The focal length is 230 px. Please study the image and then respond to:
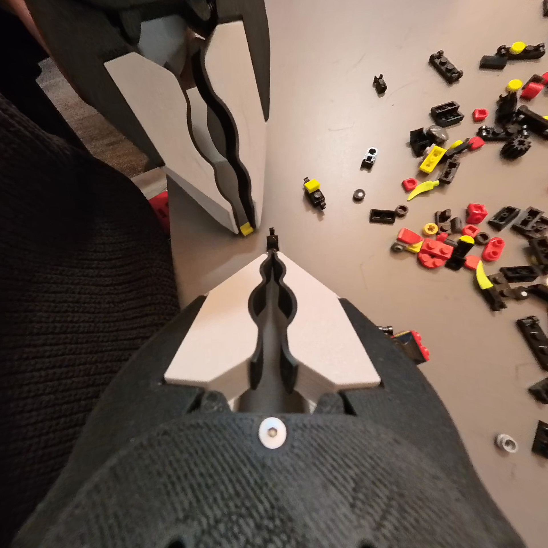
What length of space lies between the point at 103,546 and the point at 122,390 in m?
0.031

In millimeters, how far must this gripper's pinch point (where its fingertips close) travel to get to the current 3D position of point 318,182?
66

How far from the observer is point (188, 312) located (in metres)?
0.086

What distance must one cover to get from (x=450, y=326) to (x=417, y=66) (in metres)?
0.201

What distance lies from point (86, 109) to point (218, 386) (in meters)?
1.827

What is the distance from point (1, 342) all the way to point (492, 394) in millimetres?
248

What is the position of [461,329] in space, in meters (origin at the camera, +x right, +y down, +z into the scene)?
(0.111, 0.033, 0.136)

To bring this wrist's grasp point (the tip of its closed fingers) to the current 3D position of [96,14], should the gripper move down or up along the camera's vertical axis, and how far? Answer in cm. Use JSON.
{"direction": "up", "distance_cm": 8.1}

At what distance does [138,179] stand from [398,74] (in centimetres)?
28.2

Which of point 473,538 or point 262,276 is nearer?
point 473,538

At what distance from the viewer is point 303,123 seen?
0.608ft

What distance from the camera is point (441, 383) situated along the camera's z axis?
132 millimetres

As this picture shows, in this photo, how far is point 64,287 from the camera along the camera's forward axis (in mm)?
129

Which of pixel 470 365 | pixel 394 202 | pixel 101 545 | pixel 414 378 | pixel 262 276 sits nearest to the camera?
pixel 101 545

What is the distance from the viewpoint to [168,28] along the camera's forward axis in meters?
0.108

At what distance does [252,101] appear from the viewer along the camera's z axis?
0.401 feet

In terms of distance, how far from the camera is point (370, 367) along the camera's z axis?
6.8 cm

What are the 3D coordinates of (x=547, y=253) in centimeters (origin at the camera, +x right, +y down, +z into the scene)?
(16.1, -1.2, 13.5)

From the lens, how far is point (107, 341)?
13.3cm

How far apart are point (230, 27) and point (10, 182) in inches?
5.19

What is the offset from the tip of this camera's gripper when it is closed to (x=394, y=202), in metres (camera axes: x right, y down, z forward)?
(0.084, -0.035, 0.008)

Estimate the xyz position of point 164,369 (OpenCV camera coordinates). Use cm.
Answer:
(-3.2, 2.8, 6.7)

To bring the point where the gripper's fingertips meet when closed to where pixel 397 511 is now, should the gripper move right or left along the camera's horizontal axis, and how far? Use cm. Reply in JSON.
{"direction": "right", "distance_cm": 2.1}

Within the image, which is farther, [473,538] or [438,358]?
[438,358]

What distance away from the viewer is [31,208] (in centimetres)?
12.4

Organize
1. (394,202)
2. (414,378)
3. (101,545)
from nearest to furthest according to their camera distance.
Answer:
(101,545) → (414,378) → (394,202)

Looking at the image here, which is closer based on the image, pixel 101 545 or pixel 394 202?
pixel 101 545
